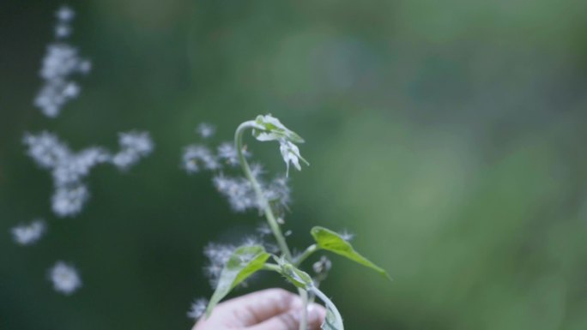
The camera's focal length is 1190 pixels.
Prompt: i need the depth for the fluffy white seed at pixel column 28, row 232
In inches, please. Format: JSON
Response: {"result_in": 29.4}

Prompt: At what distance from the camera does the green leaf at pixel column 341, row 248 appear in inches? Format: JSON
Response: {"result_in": 23.9}

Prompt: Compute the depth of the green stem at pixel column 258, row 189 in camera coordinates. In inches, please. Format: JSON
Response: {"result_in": 25.3}

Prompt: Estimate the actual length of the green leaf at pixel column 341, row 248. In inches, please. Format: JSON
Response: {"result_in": 1.9}

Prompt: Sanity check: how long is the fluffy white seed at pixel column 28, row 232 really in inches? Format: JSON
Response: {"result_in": 0.9}

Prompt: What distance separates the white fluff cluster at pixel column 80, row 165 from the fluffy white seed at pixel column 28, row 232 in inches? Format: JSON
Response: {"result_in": 2.1}

